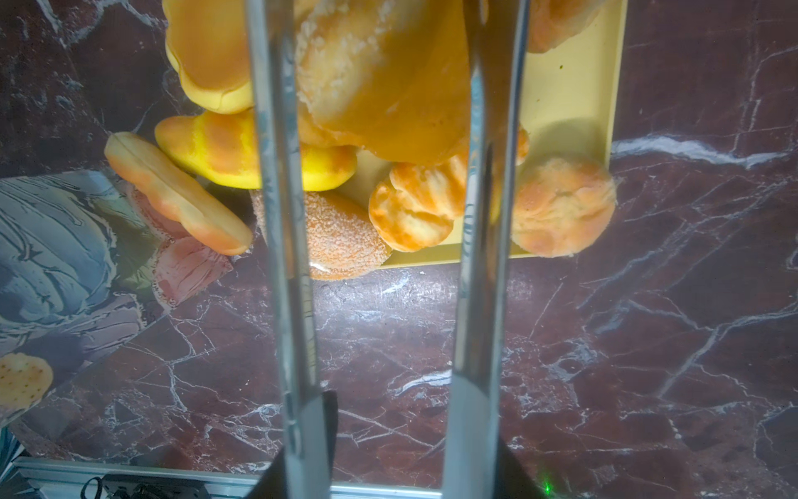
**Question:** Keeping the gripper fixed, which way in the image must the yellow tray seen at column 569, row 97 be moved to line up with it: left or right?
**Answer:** Left.

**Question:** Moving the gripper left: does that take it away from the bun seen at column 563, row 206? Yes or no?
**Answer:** Yes.

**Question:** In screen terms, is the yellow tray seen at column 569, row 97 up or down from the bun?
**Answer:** Up.

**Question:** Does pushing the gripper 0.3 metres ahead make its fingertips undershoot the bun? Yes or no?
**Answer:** No.

